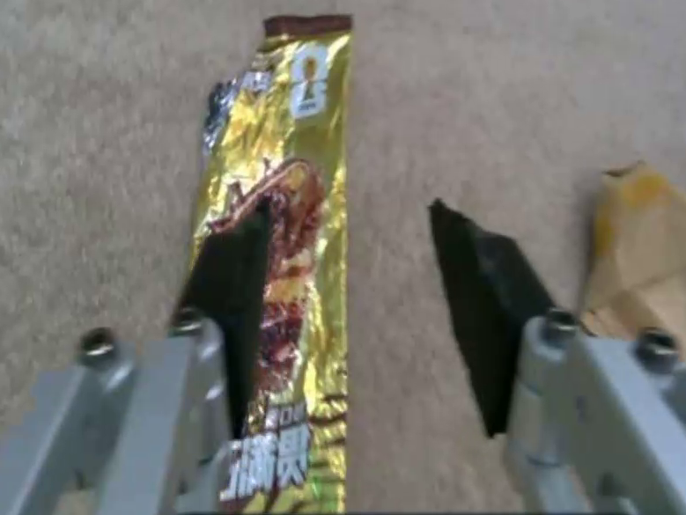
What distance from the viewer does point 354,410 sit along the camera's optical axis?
206 mm

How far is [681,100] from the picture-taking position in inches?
14.78

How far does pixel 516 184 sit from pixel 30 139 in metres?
0.275

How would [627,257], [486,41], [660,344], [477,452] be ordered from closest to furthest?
1. [660,344]
2. [477,452]
3. [627,257]
4. [486,41]

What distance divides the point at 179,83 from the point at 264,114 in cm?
4.7

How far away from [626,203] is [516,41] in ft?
0.397

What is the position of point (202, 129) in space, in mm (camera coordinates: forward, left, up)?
(219, 74, 50)

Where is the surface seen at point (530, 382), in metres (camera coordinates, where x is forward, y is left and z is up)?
(0.086, -0.036, -0.018)

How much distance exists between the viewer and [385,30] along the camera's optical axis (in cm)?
28.4

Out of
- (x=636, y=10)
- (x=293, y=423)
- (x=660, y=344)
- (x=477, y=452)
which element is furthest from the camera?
(x=636, y=10)

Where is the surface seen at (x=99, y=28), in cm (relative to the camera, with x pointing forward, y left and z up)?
(21.6, 12.9, 9.1)

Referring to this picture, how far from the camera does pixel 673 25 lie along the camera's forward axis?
0.410 m

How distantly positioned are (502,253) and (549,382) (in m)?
0.027

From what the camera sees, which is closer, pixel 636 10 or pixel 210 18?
pixel 210 18

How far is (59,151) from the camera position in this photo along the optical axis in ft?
0.630

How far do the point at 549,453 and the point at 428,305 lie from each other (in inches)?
5.84

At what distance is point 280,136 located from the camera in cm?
22.6

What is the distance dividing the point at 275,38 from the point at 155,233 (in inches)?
4.48

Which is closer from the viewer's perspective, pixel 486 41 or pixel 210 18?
pixel 210 18

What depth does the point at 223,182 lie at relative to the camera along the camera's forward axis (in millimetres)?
210

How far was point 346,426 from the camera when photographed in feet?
0.663

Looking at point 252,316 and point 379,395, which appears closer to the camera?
point 252,316

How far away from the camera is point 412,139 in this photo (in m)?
0.265
